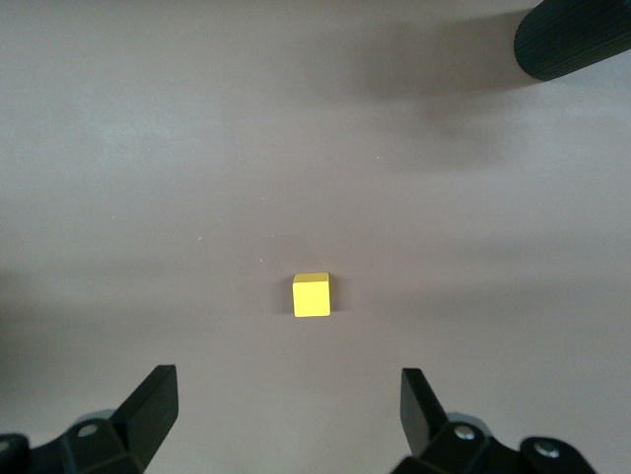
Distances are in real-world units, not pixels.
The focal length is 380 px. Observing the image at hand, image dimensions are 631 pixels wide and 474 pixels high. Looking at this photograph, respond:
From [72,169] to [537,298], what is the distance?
707 mm

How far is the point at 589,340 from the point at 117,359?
28.65 inches

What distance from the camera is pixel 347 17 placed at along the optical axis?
0.50 meters

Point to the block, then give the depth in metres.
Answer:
[312, 295], 0.515 metres

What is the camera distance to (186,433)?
0.62m

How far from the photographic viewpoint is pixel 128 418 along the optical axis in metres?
0.11

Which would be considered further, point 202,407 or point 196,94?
point 202,407

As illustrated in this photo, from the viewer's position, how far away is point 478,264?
1.821ft

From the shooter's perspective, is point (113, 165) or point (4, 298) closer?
point (113, 165)

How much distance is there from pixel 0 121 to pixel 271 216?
407mm

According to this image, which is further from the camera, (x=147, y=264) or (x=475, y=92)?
(x=147, y=264)

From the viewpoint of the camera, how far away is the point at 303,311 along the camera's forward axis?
520 millimetres

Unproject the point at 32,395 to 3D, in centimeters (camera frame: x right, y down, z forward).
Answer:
(-46.5, 25.5, 61.5)

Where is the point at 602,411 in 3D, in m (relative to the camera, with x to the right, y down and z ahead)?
(0.445, 0.269, 0.591)

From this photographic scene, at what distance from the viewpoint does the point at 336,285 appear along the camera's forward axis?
56.8 cm

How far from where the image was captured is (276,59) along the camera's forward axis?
1.682 ft

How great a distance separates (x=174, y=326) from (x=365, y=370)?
30.4cm

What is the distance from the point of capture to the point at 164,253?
0.57 meters
